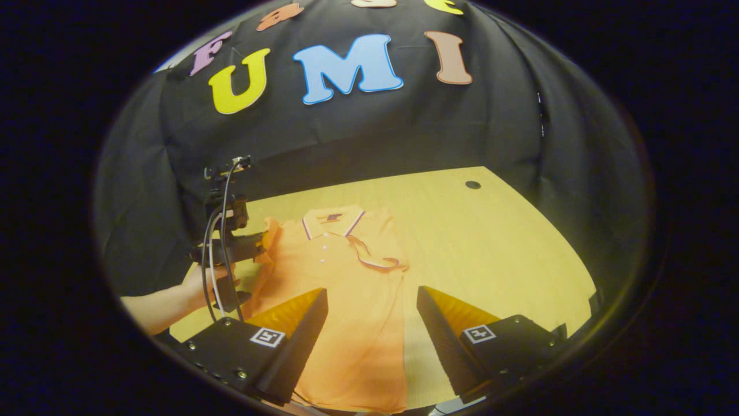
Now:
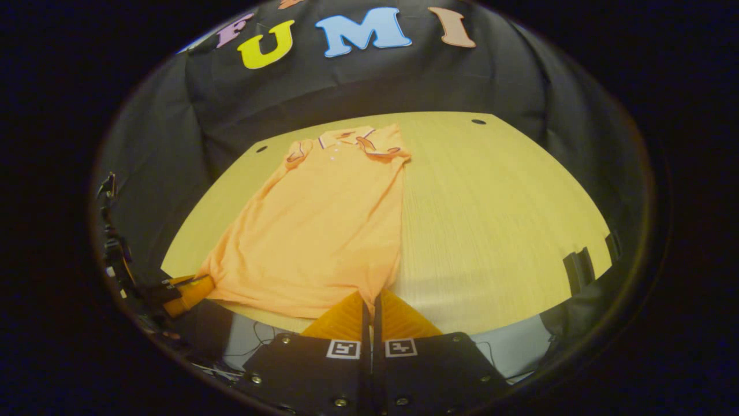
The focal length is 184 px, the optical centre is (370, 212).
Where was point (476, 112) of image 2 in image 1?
[469, 168]
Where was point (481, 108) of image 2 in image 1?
[473, 161]
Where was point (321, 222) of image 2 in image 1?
[328, 347]
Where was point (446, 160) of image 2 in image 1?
[446, 263]
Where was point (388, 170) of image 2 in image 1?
[386, 285]
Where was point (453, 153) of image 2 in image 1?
[453, 250]
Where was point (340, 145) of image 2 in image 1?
[328, 239]
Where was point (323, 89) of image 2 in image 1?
[303, 148]
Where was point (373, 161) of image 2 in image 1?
[369, 269]
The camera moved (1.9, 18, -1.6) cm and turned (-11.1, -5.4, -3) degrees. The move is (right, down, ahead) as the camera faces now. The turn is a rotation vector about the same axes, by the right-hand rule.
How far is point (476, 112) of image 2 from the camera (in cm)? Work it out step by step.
Match in image 1: (469, 168)
Lens distortion: too large to triangulate
Estimated depth ≈ 57.9 cm
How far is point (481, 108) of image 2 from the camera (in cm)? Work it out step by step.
Match in image 1: (473, 161)
Lens distortion: too large to triangulate
Estimated depth ≈ 56.1 cm
